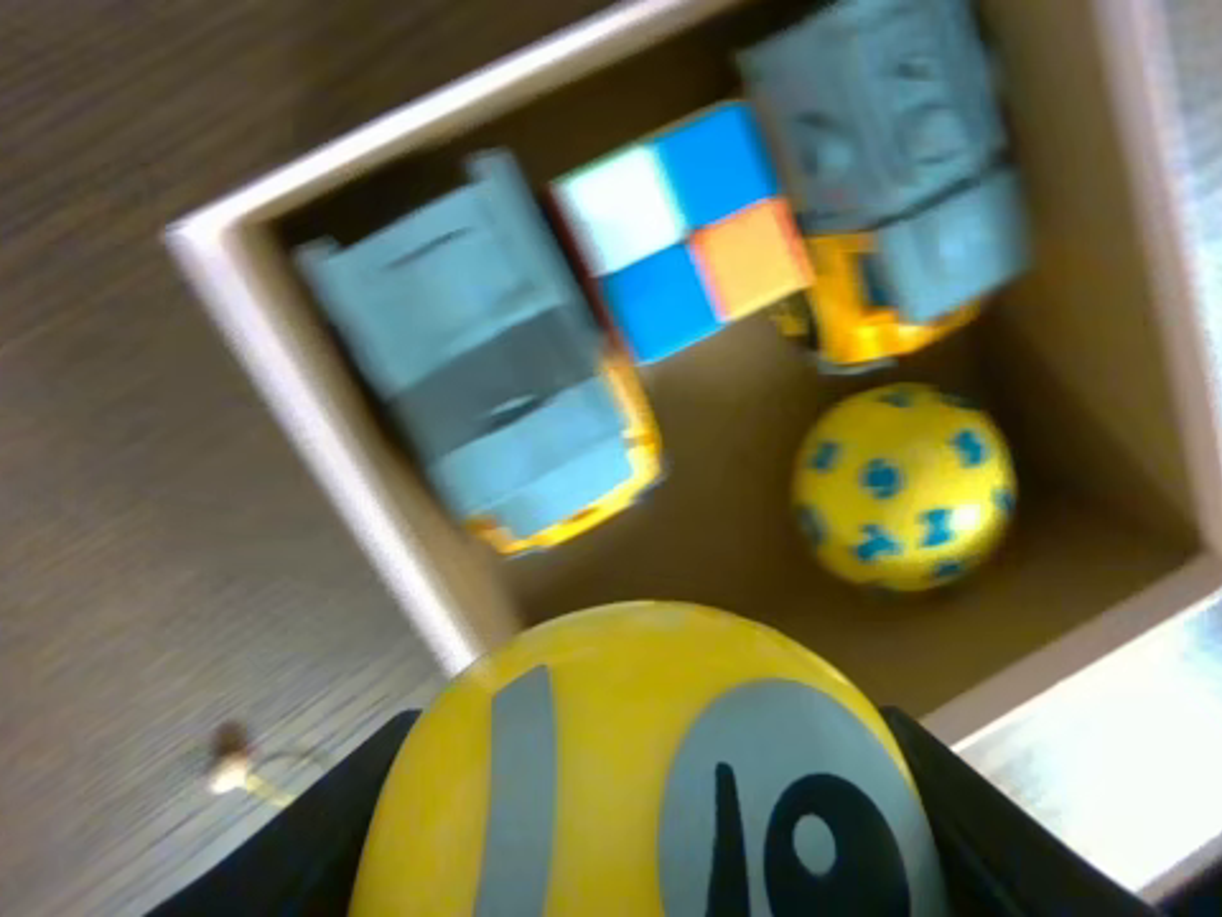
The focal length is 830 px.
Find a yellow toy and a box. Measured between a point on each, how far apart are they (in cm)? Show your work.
Yellow toy: pixel (905, 482), depth: about 23.2 cm
Box: pixel (1080, 360), depth: about 23.4 cm
Gap in the image plane: about 6.1 cm
Depth gap = 23.4 - 23.2 = 0.2 cm
Total distance = sqrt(gap in the image plane^2 + depth gap^2) = sqrt(6.1^2 + 0.2^2) = 6.1 cm
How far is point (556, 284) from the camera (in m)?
0.19
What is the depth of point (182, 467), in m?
0.24
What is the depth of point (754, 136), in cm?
20.7
